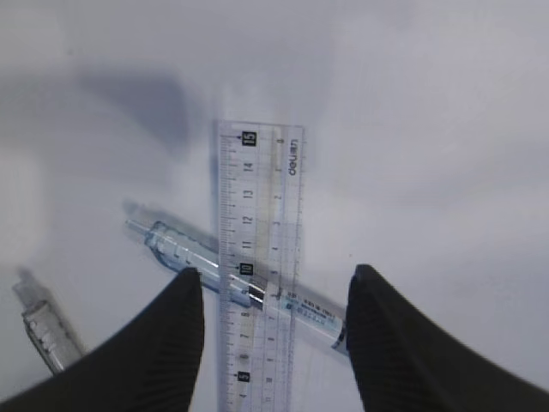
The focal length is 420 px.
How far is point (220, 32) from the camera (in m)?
0.15
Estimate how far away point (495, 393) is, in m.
0.06
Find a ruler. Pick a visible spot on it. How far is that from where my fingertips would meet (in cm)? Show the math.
Where the fingertips would meet: at (272, 278), depth ≈ 12.1 cm
Ruler: at (260, 154), depth ≈ 14.4 cm
Ahead = object depth − fingertip depth = 14.4 − 12.1 = 2.3 cm
Right of the fingertips ≈ -0.4 cm
Down from the fingertips ≈ -3.7 cm
Straight-line distance = √(ahead² + right² + down²) = √(2.3² + (-0.4)² + (-3.7)²) = 4.4 cm
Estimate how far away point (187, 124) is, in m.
0.16
